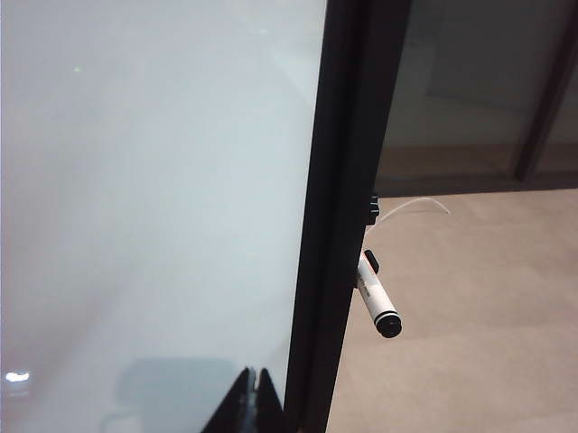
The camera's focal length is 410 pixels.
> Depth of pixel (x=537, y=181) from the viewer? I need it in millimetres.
2103mm
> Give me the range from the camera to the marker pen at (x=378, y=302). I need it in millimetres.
250mm
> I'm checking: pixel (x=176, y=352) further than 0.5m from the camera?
no
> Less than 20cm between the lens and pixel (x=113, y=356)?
no
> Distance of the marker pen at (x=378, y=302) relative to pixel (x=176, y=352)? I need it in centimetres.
14.8cm
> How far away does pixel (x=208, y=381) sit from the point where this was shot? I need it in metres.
0.315m
